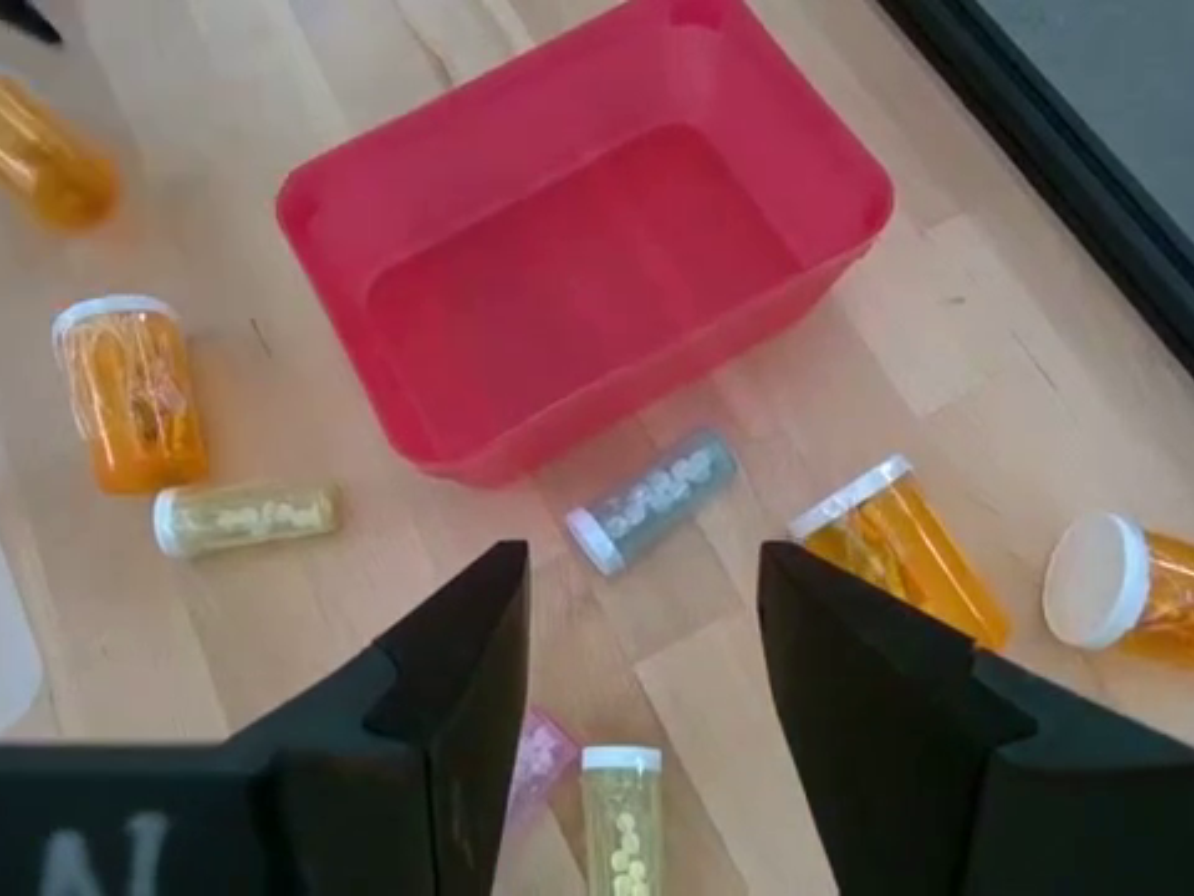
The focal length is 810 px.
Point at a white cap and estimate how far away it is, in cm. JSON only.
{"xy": [1095, 581], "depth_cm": 27.0}
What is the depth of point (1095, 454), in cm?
30.5
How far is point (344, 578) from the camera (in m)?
0.31
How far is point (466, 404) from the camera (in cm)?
32.3
